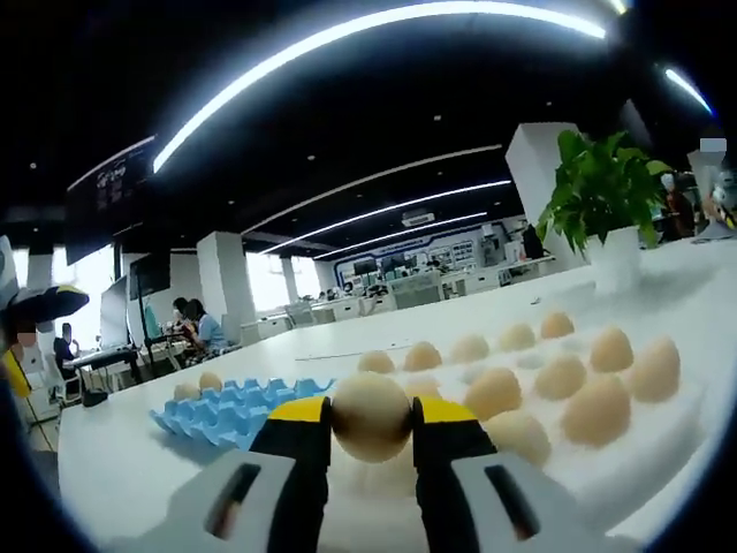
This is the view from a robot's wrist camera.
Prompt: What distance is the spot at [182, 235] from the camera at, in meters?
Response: 3.375 m

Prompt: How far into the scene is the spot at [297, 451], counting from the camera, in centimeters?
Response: 6.4 cm

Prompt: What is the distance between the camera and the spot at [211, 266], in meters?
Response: 3.765 m

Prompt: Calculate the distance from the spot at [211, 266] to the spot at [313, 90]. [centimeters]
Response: 353.5 cm

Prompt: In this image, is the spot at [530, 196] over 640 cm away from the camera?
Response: no

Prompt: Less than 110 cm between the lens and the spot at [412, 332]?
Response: yes

